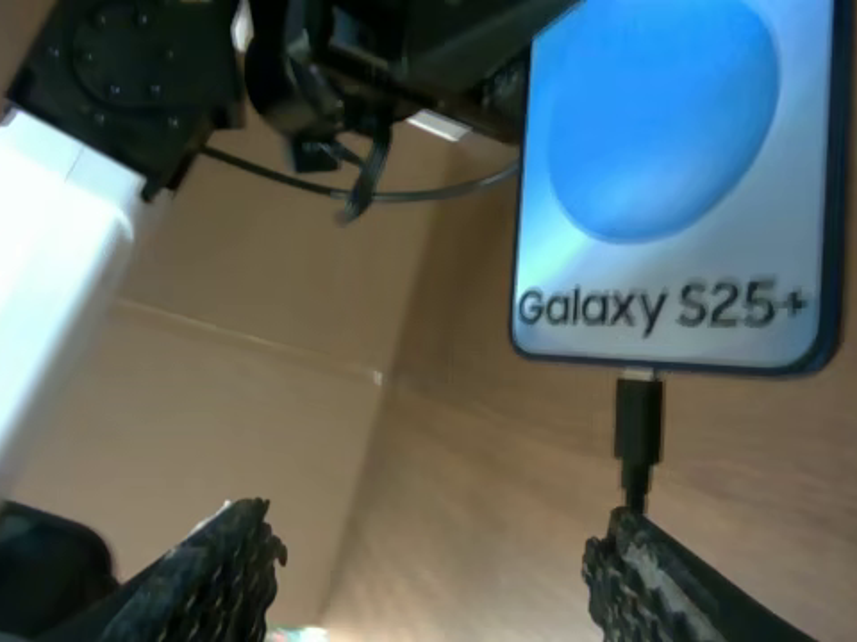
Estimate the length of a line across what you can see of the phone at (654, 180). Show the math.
Actual size ~ 7.4 cm
Opposite edges: (524, 175), (845, 189)
Apparent size = sqrt((845 - 524)**2 + (189 - 175)**2) = 321 px
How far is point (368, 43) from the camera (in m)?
0.155
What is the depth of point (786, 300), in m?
0.104
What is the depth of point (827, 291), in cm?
9.9
